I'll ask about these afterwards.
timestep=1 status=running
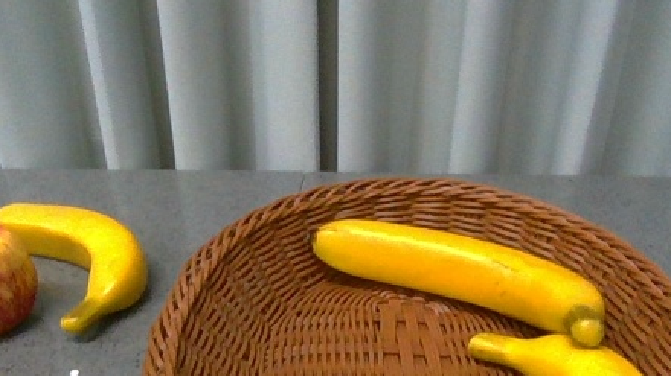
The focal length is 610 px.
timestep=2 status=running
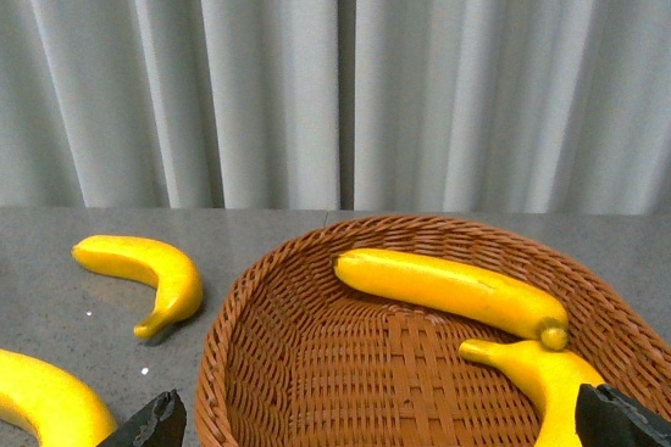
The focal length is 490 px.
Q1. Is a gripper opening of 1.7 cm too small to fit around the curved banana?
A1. Yes.

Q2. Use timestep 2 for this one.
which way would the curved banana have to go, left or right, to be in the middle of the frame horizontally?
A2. Left.

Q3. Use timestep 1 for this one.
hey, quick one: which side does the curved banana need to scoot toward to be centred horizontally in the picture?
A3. Left.

